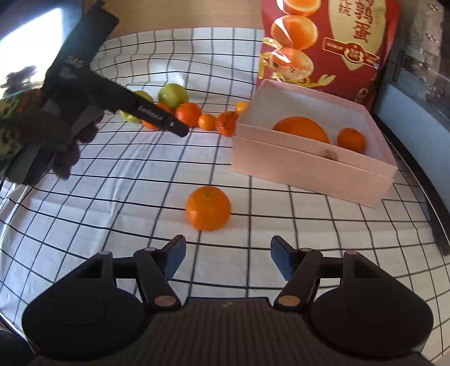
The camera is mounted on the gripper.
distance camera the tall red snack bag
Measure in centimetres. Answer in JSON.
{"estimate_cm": 28}
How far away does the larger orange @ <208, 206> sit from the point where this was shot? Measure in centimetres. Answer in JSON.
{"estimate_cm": 18}
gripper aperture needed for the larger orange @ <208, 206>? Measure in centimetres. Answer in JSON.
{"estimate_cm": 4}
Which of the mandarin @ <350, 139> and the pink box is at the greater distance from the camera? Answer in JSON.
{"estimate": "mandarin"}
